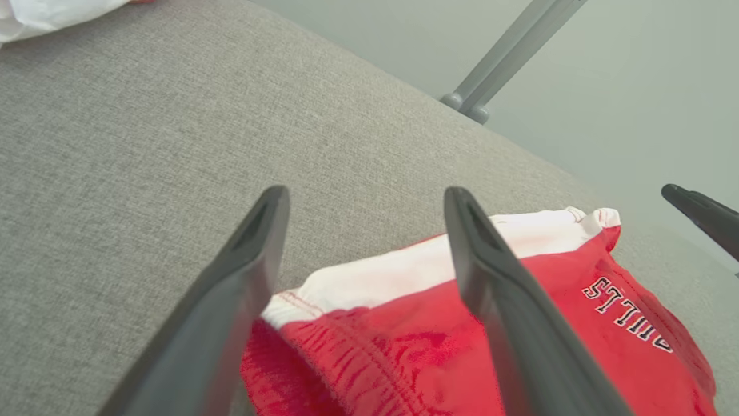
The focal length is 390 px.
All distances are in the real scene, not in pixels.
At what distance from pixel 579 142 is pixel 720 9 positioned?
0.967 ft

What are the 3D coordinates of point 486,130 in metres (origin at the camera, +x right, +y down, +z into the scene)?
(0.120, -0.080, 0.399)

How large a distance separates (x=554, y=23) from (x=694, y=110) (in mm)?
338

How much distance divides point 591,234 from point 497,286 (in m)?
0.261

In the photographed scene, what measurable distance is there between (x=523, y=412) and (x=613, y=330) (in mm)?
233

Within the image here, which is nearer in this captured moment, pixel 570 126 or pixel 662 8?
pixel 662 8

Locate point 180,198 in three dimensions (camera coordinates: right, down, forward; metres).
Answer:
(-0.083, -0.004, 0.169)

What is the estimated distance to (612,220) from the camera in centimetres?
31.9

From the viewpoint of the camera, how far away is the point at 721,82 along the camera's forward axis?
661 millimetres

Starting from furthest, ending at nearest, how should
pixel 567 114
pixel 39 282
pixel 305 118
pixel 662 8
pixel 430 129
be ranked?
pixel 567 114
pixel 662 8
pixel 430 129
pixel 305 118
pixel 39 282

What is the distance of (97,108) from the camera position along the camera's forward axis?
17.2 cm

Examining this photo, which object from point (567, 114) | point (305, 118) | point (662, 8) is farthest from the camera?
point (567, 114)

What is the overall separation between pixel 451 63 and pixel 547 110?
0.705 ft

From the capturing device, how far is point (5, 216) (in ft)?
0.433

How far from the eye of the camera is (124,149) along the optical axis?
0.551 feet

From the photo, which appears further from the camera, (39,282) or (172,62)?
(172,62)

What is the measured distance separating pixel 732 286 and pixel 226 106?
2.069 ft

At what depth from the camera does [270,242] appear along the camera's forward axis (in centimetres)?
8.8

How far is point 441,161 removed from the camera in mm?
294

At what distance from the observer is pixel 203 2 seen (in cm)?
27.0

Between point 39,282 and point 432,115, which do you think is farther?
point 432,115

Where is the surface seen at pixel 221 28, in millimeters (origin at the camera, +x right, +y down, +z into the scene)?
(-101, -124, 257)

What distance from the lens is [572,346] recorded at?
0.067 meters
